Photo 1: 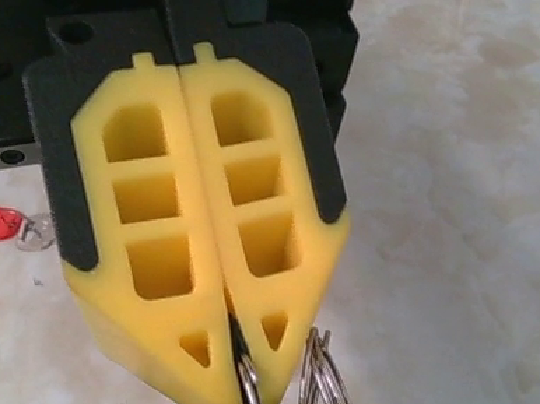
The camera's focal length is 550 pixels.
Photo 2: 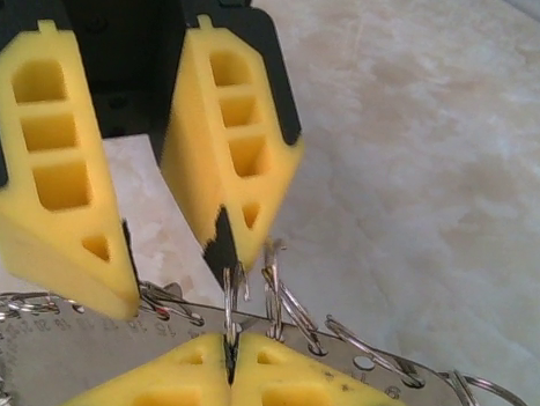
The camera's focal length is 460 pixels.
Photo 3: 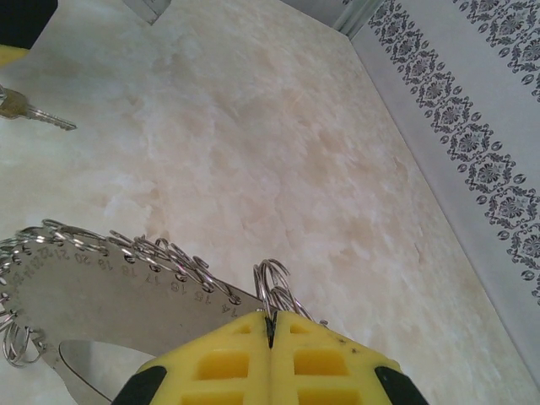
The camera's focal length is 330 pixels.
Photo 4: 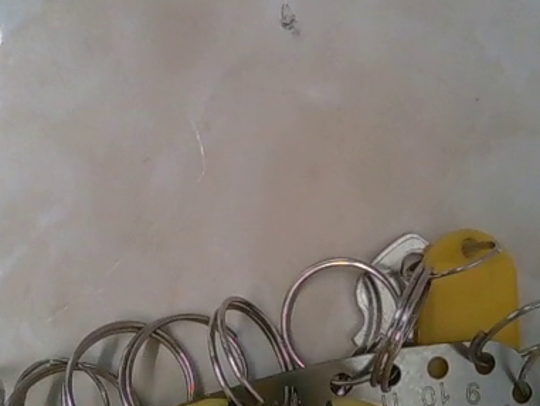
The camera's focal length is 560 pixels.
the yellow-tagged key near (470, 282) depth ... 10.9 centimetres
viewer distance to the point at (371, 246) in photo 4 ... 11.1 centimetres
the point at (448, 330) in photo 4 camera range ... 10.8 centimetres
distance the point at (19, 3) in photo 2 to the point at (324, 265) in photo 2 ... 20.4 centimetres
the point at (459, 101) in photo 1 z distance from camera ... 35.8 centimetres
